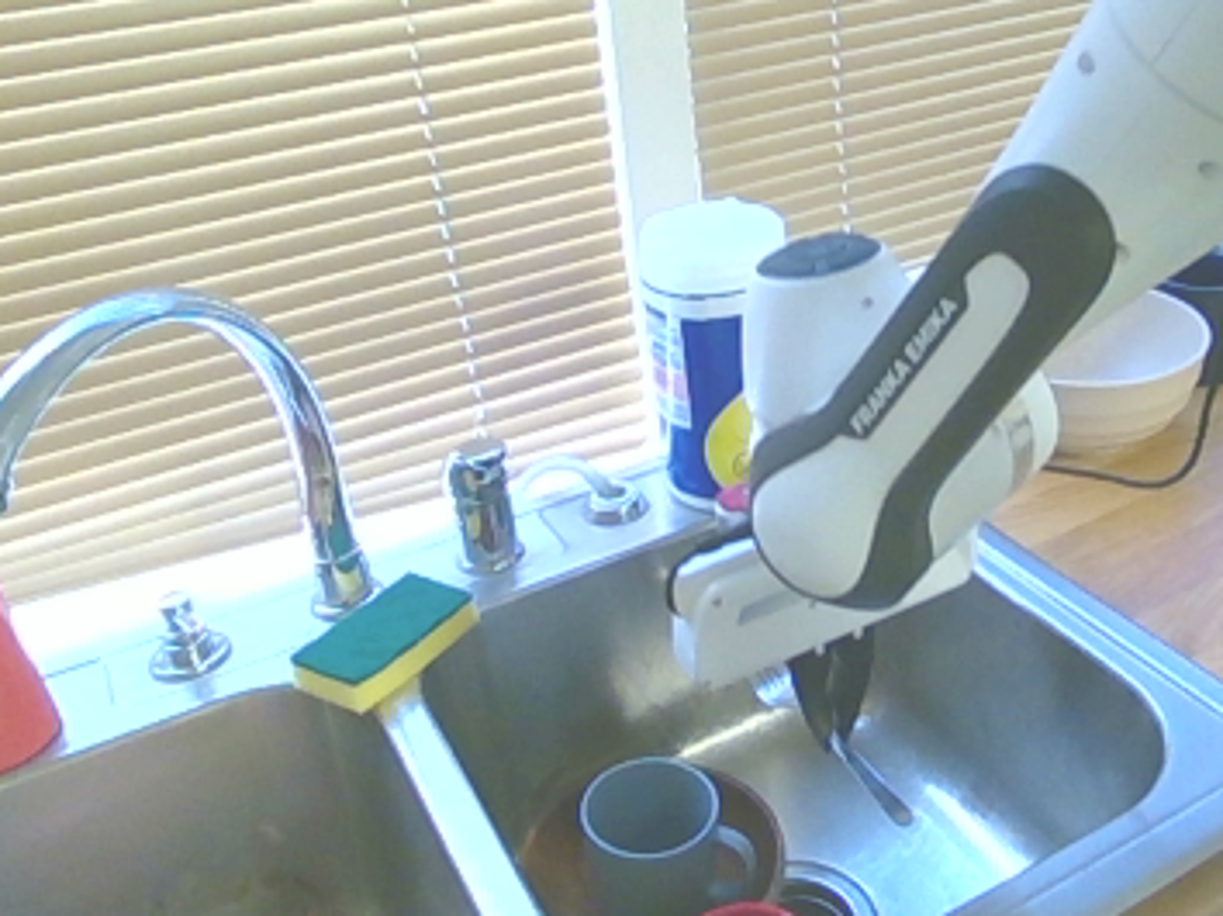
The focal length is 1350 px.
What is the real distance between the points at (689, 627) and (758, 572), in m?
0.050
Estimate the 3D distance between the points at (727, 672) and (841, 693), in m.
0.101
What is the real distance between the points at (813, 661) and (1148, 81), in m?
0.462
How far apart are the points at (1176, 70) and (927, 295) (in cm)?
13.4
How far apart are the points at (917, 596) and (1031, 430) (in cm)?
20.7
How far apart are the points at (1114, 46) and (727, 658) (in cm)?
43.6
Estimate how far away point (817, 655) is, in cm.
83.0
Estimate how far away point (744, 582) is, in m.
0.768
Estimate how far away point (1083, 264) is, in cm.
51.7
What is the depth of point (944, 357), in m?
0.557
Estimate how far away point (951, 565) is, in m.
0.851
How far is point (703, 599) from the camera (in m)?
0.760
